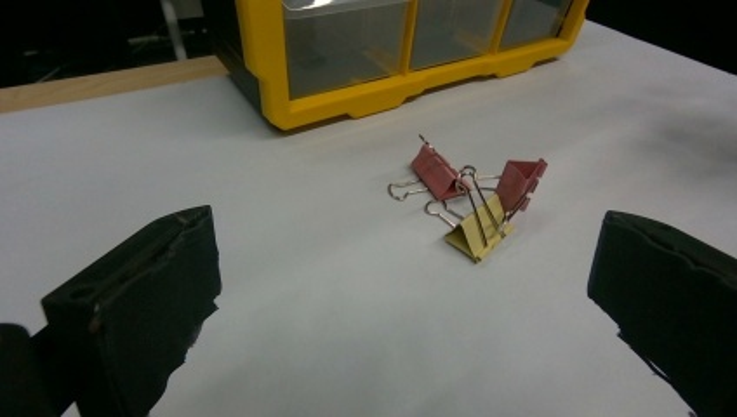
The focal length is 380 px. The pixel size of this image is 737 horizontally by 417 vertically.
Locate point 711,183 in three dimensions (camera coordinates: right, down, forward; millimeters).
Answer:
(286, -22, 312)

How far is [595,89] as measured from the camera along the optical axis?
1.383 feet

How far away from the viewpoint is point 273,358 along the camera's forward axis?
0.182 metres

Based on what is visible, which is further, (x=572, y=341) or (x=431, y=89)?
(x=431, y=89)

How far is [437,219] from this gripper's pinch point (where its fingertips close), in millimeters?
148

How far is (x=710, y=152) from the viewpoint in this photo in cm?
34.6

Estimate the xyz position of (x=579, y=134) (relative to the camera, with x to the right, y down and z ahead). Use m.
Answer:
(0.197, -0.070, 0.350)

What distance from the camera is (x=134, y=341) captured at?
6.1 centimetres

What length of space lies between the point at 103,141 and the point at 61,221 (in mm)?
84

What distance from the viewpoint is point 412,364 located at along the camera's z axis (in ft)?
0.607

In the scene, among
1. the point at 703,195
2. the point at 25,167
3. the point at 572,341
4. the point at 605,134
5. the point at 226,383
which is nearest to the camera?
the point at 226,383

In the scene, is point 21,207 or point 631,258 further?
point 21,207

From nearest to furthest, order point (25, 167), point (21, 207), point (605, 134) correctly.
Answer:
point (21, 207), point (25, 167), point (605, 134)

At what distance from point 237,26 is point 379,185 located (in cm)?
16.2

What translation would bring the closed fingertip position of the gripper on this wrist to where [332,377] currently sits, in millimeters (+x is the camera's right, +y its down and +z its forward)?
(-26, 72, 64)

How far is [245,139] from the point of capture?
30.4 cm

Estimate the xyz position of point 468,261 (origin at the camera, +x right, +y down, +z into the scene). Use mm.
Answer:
(62, 32, 234)

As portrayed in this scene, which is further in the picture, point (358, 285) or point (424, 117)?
point (424, 117)

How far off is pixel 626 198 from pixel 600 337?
13.7cm

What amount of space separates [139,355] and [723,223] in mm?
371

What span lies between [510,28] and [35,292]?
0.447 meters

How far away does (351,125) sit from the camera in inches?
12.98

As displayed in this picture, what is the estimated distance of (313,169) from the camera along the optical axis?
285 mm

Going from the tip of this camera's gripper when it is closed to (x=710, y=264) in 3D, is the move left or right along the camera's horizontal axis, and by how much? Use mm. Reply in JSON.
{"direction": "right", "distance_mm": 50}

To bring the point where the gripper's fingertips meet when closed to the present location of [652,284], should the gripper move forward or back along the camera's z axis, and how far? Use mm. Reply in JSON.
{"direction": "back", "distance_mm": 39}

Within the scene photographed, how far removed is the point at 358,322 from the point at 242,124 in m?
0.205

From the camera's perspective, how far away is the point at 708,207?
0.290 meters
